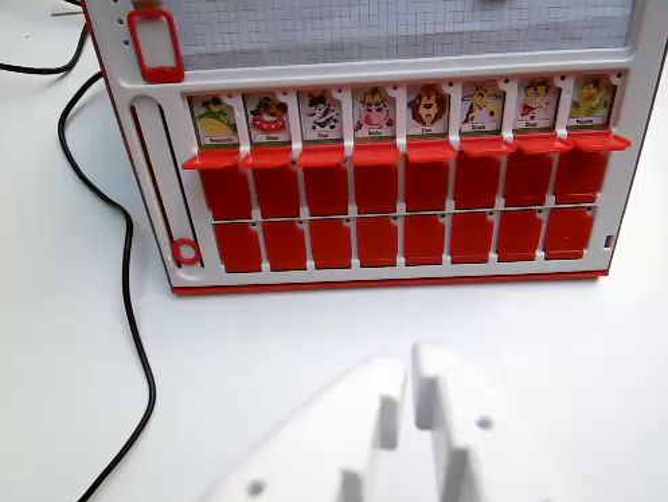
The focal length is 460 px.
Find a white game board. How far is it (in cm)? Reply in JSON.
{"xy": [397, 273], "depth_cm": 32.5}
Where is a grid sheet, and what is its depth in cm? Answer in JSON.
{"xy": [397, 27], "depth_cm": 24.6}
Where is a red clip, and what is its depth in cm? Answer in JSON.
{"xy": [157, 43], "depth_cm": 24.4}
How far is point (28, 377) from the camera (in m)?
0.319
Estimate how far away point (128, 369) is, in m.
0.318
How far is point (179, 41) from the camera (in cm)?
24.6
